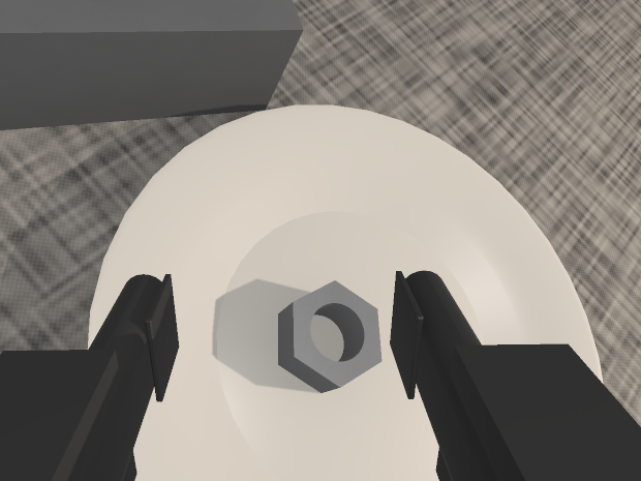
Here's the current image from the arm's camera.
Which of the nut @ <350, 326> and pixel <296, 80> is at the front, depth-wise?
The nearer one is the nut @ <350, 326>.
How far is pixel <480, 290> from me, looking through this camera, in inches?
10.7 inches from the camera.
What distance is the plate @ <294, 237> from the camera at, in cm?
Somewhere near 24.4 centimeters.
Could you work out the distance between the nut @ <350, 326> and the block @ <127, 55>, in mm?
I get 145 millimeters.
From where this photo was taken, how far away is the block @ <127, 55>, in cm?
Close to 19.9 centimeters.
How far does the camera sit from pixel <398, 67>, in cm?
Close to 32.2 centimeters.
